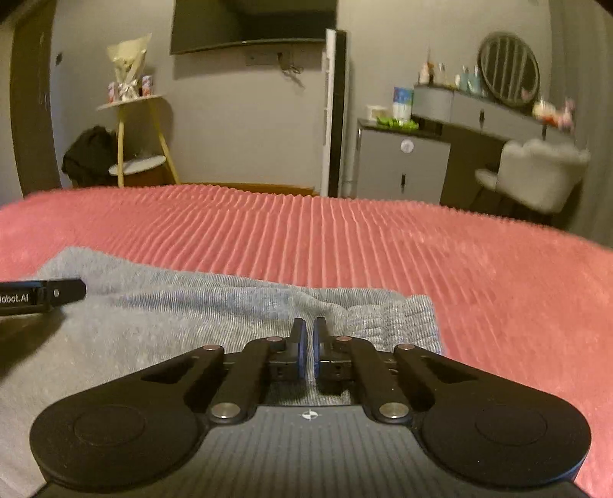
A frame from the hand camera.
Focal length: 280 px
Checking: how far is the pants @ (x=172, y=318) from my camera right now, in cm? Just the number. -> 15.0
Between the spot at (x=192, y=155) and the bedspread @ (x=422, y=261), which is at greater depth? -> spot at (x=192, y=155)
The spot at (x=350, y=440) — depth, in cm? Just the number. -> 5.0
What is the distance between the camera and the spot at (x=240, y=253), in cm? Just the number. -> 26.0
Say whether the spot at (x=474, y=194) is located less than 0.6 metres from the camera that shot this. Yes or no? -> No.
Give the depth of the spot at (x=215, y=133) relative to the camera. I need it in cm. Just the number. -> 158.1
